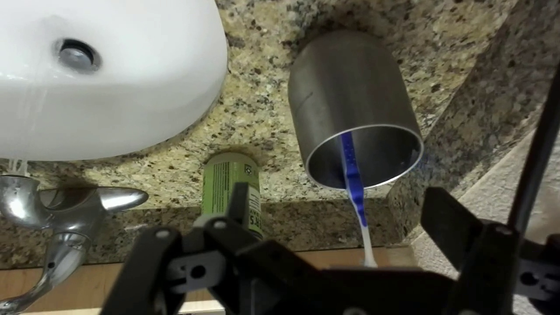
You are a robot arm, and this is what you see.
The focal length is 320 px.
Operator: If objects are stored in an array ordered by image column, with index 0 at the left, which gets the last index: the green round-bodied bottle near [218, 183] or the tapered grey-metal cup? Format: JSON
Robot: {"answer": "the tapered grey-metal cup"}
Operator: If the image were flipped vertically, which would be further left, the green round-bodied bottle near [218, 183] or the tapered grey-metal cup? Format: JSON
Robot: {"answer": "the green round-bodied bottle"}
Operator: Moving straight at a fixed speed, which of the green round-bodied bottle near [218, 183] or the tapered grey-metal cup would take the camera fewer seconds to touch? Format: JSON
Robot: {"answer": "the tapered grey-metal cup"}
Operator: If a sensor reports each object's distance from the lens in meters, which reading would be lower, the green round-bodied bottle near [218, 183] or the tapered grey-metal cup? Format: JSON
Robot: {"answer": "the tapered grey-metal cup"}
